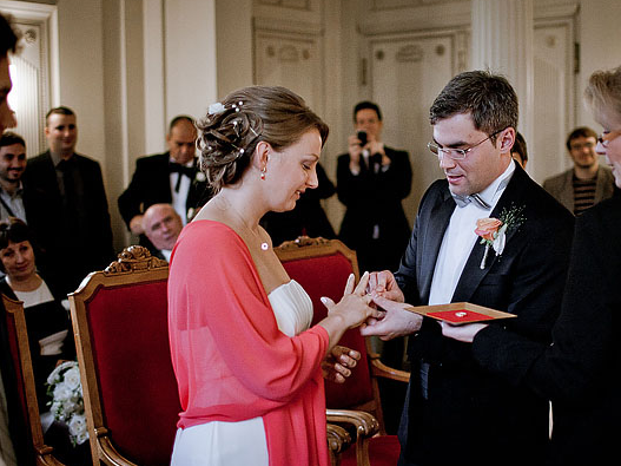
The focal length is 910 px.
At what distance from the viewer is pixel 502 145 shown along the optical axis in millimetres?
2269

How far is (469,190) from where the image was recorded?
90.6 inches

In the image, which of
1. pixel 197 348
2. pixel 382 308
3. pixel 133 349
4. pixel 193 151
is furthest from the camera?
pixel 193 151

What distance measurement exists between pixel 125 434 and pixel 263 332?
38.4 inches

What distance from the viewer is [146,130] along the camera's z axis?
670 cm

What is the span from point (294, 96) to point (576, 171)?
14.4 feet

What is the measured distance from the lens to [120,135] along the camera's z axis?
21.7 feet

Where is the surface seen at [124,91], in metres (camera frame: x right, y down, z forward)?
(-1.31, -1.00, 6.61)

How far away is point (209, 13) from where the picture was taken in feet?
22.0

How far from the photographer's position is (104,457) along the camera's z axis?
8.15 ft

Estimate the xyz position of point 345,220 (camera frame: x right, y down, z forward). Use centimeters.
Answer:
(24, -9, 620)

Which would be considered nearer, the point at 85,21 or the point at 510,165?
the point at 510,165

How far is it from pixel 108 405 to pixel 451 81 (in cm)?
128

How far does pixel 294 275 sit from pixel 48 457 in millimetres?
1043

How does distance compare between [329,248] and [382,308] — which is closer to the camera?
[382,308]

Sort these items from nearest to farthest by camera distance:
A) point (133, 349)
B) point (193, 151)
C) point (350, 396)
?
1. point (133, 349)
2. point (350, 396)
3. point (193, 151)

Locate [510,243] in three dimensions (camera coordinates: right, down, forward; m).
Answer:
(0.49, 0.03, 2.22)

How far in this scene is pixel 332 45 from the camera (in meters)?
7.86

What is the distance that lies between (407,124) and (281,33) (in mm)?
1280

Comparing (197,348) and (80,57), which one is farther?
(80,57)

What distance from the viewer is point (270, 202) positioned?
1954 millimetres

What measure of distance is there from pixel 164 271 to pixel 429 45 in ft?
17.4

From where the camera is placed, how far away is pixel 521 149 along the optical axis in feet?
9.95
